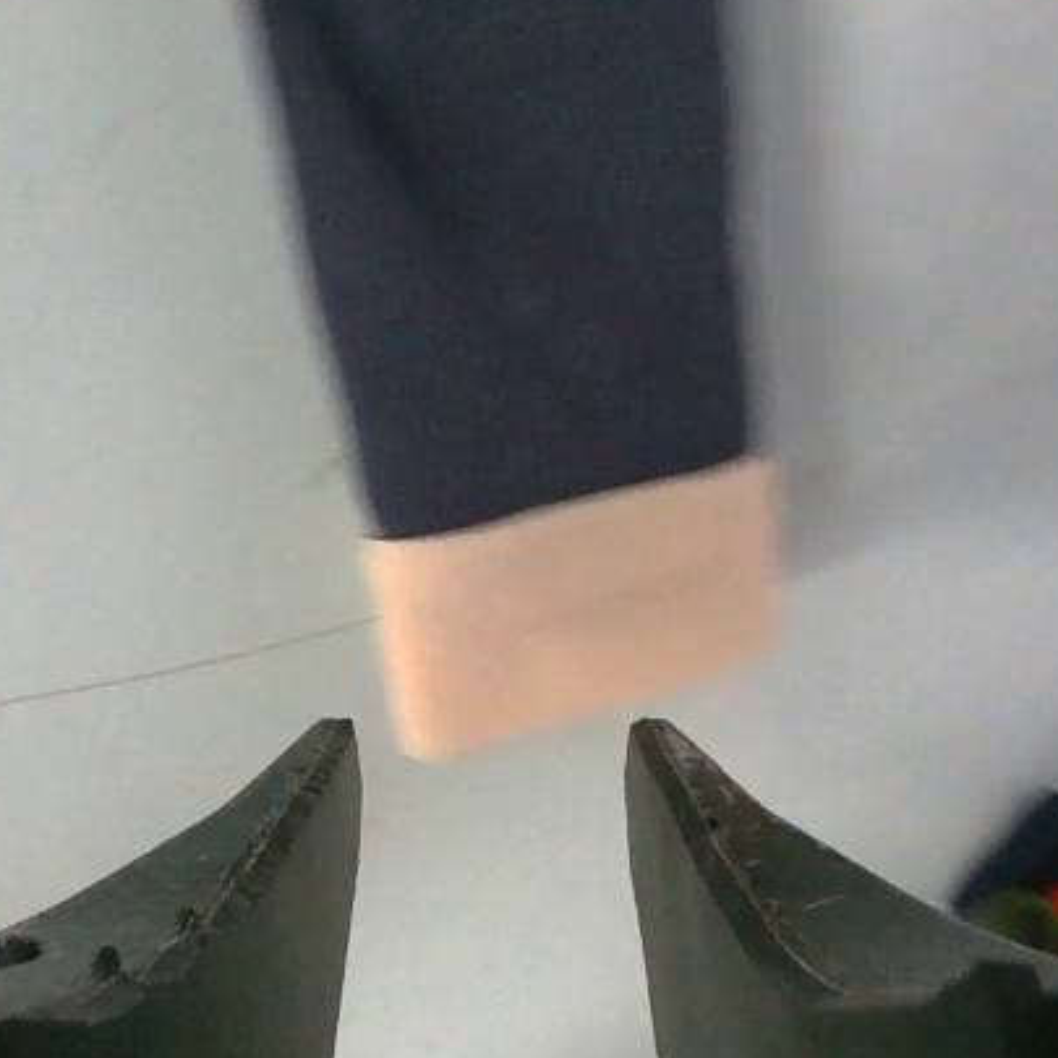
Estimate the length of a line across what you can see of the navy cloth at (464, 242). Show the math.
Real size ≈ 7.0 cm
Edge pixels: (312, 263), (726, 207)
Size in the image = sqrt((726 - 312)^2 + (263 - 207)^2) = 418 px
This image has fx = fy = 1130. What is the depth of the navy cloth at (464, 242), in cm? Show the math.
Distance = focal length * real size / size in the image = 1130 * 7.0 / 418 = 18.9 cm
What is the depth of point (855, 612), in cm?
23.0
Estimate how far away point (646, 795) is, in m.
0.123
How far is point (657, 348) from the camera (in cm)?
18.9
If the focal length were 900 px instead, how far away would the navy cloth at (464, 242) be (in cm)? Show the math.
Distance = focal length * real size / size in the image = 900 * 7.0 / 418 = 15.1 cm
